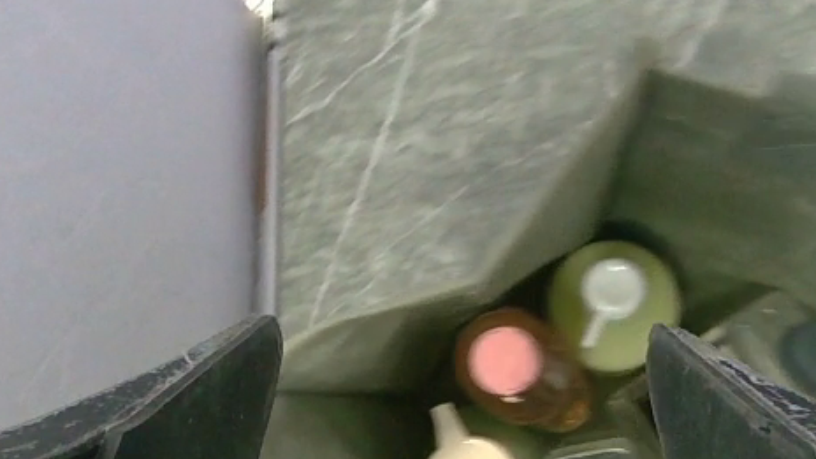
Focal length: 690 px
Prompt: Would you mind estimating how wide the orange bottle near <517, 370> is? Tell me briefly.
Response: Just about 0.052 metres.

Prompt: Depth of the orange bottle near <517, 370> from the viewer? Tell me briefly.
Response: Depth: 0.315 metres.

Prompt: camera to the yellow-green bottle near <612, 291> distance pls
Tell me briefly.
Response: 0.350 metres or so.

